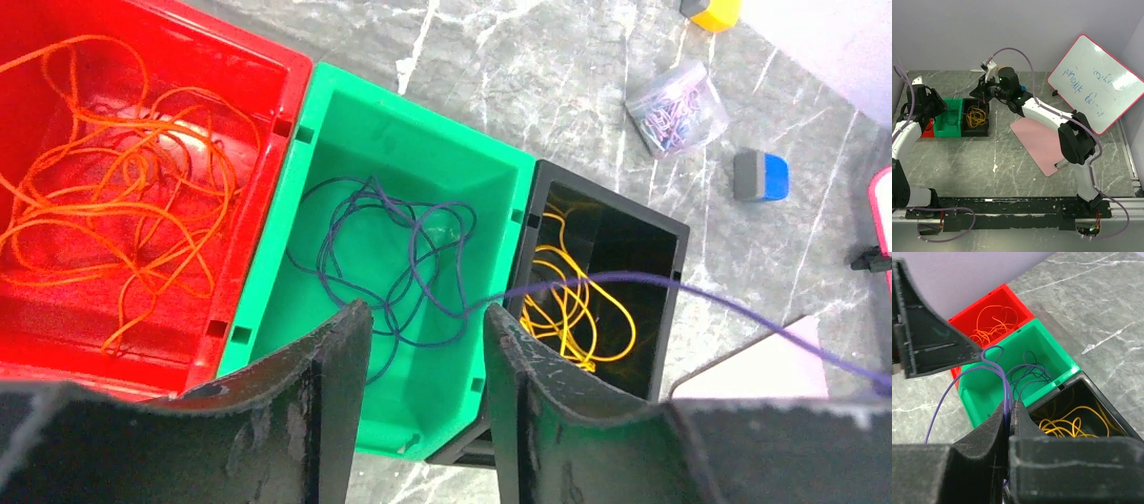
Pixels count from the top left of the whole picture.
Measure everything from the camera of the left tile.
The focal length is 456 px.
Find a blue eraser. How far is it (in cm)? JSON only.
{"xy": [759, 176], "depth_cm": 40.8}
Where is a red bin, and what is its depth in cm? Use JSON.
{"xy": [248, 73], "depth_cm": 20.9}
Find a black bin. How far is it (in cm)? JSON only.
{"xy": [611, 203], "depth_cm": 26.2}
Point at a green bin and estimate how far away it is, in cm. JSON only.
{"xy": [420, 137], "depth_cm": 22.8}
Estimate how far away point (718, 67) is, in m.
0.422
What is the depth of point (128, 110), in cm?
23.5
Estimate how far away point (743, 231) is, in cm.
42.8
